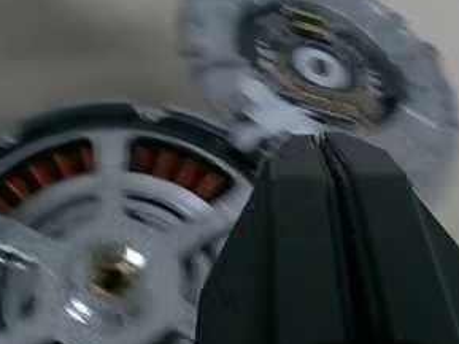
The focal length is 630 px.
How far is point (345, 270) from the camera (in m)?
0.068
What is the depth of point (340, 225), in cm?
7.2
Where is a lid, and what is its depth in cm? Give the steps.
Pixel: (291, 46)
Opposite edges: (178, 31), (451, 93)
Span in the image = √((451 - 178)² + (93 - 31)²) = 280 px
Actual span ≈ 8.4 cm
Depth = focal length · actual span / span in the image = 630 · 8.4 / 280 = 18.9 cm
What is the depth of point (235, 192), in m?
0.148
